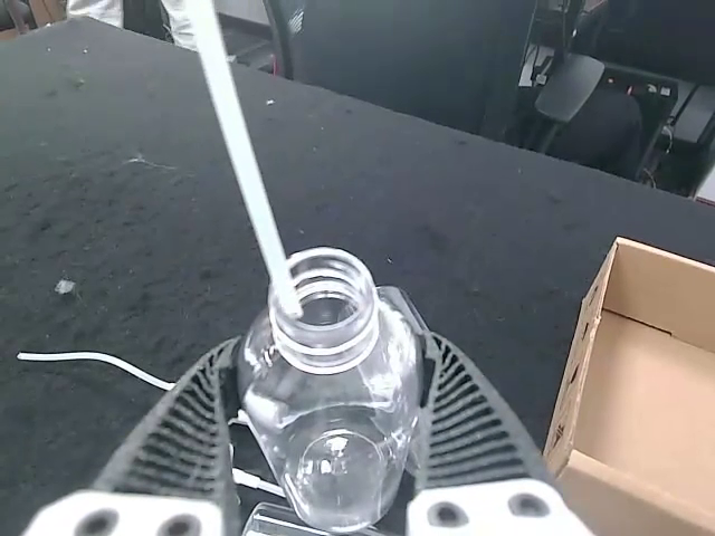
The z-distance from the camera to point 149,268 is 13 inches.
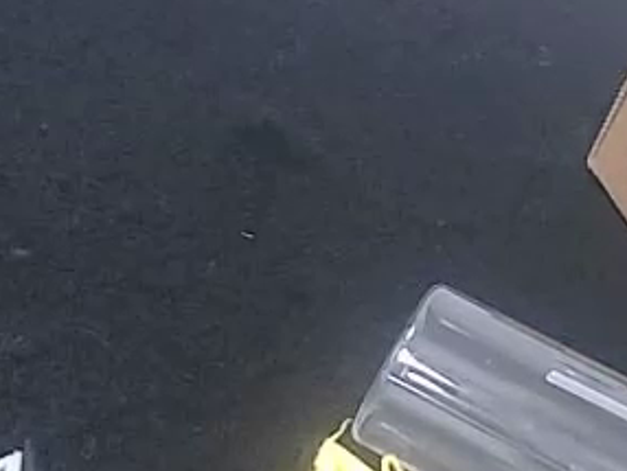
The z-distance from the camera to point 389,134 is 14 inches.
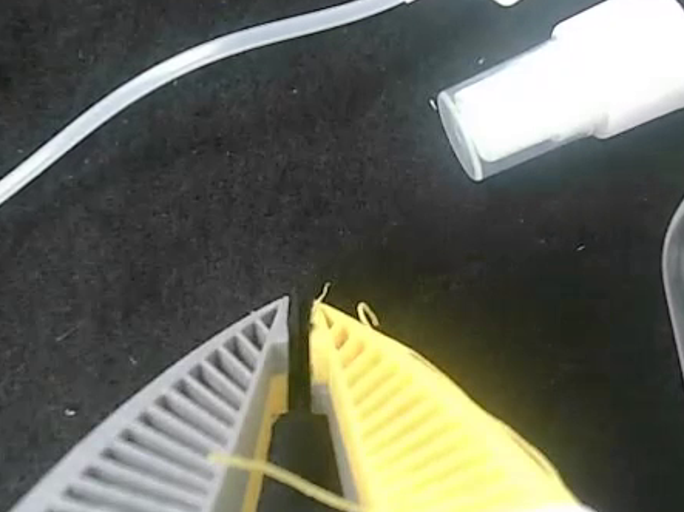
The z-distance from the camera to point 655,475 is 7 inches.
